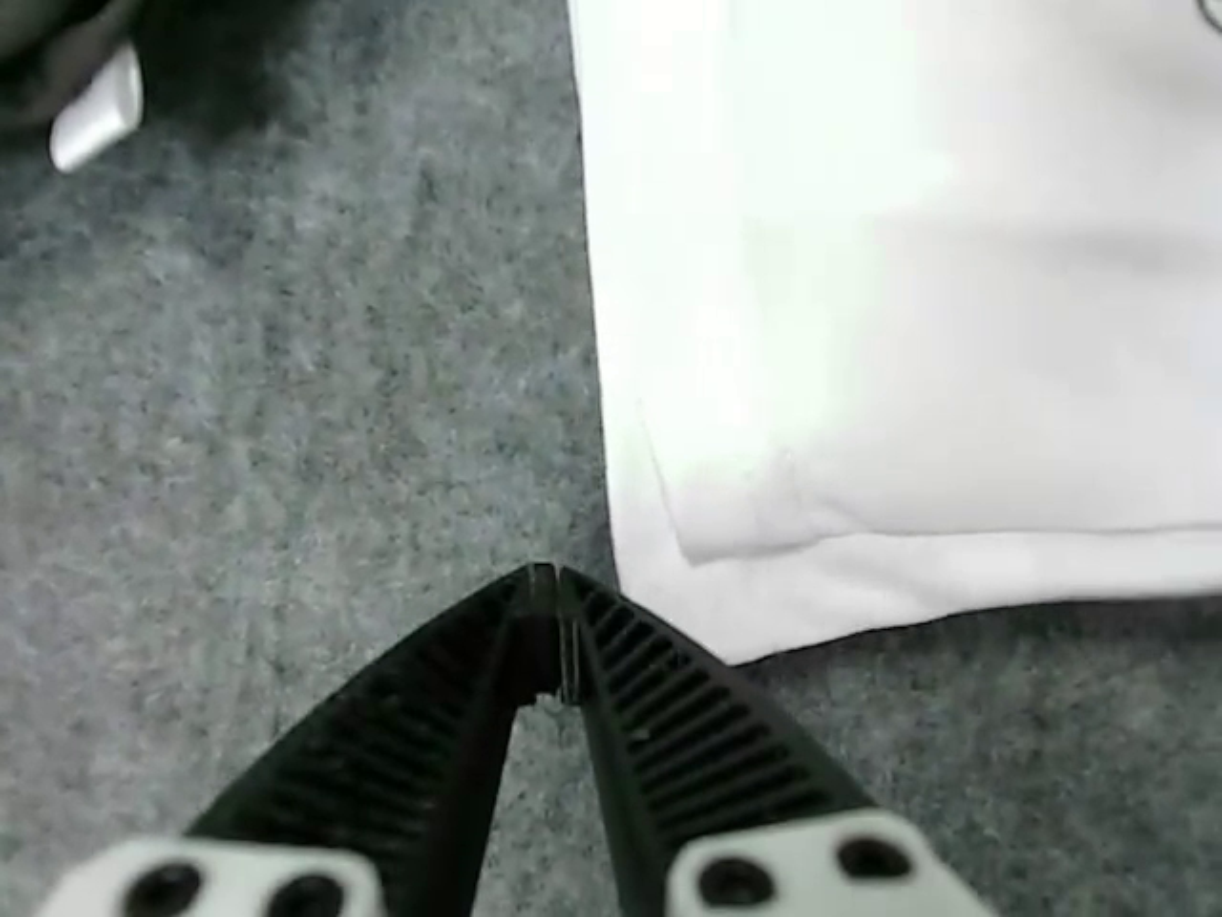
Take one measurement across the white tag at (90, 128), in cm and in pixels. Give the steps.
Physical size ~ 1.8 cm
Edge pixels: (55, 167), (140, 75)
Size in the image = sqrt((140 - 55)**2 + (167 - 75)**2) = 125 px
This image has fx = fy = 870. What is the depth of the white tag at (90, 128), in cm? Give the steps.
Depth = focal length * physical size / size in the image = 870 * 1.8 / 125 = 12.5 cm
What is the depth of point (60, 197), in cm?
14.0
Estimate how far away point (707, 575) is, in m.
0.132
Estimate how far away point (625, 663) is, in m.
0.103
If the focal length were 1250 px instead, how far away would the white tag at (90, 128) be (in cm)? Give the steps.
Depth = focal length * physical size / size in the image = 1250 * 1.8 / 125 = 18.0 cm
